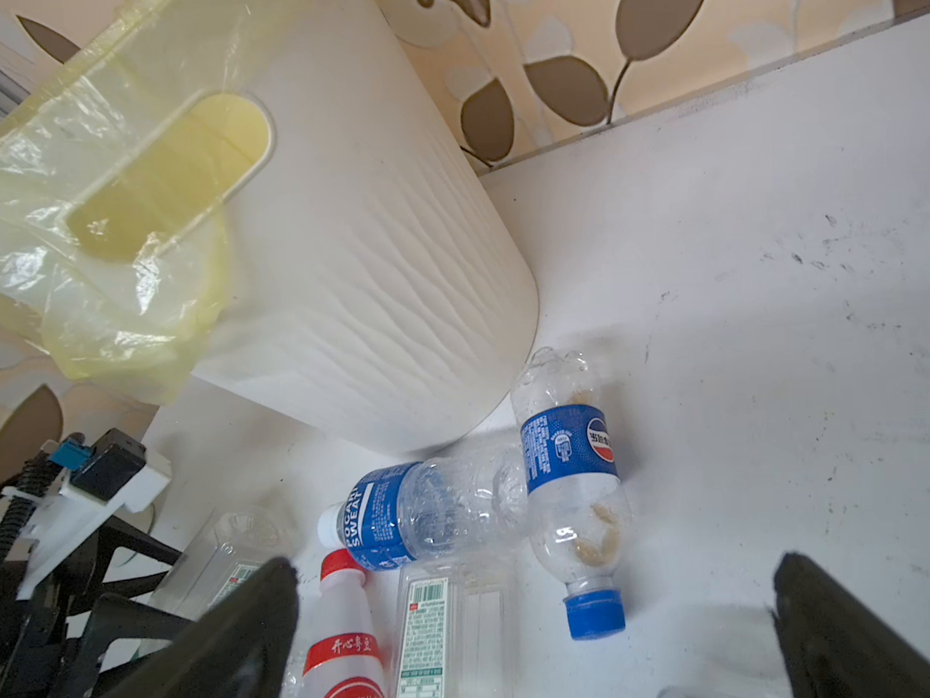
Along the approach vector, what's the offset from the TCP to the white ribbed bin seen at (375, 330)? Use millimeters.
189 mm

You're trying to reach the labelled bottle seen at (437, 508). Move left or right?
Left

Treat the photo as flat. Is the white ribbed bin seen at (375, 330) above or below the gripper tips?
Above

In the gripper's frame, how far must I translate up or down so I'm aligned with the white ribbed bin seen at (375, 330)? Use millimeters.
48 mm down

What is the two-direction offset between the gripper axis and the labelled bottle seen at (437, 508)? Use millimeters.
61 mm left / 147 mm down

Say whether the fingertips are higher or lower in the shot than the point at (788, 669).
Higher

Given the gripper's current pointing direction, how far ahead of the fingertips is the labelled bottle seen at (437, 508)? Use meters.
0.155 m

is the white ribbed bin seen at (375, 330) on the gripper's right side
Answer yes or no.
No

